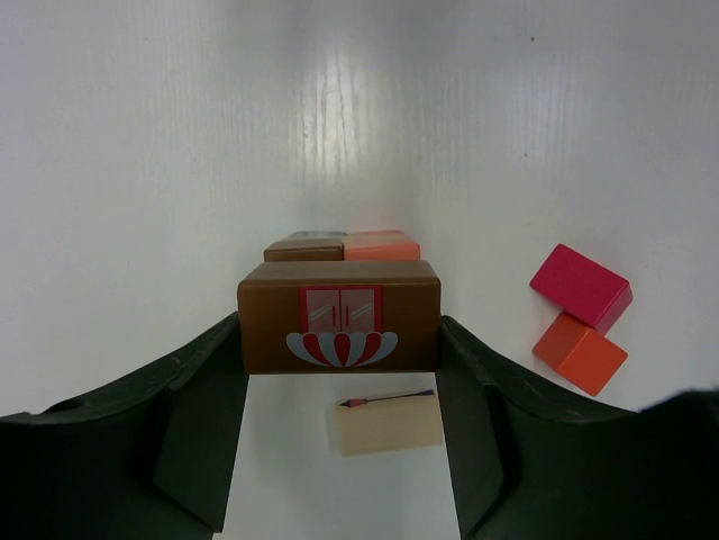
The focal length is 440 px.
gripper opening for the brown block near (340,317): 3.4cm
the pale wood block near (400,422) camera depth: 24.9cm
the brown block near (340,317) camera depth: 12.9cm
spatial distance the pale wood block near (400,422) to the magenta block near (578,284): 12.4cm
